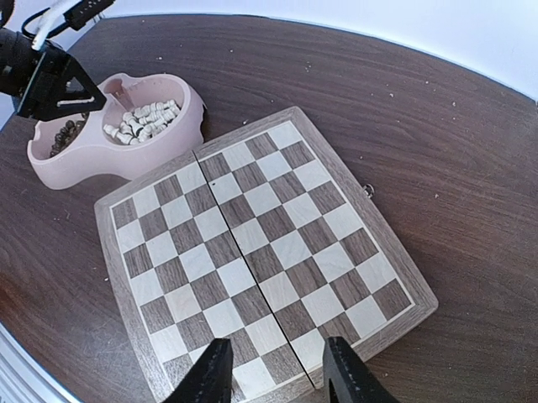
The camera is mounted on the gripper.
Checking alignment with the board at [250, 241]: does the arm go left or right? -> left
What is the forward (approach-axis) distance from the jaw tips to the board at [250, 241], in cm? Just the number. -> 17.2
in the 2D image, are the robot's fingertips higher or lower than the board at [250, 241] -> lower
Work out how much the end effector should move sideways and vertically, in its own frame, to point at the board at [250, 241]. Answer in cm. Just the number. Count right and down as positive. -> (-2.4, 6.1)
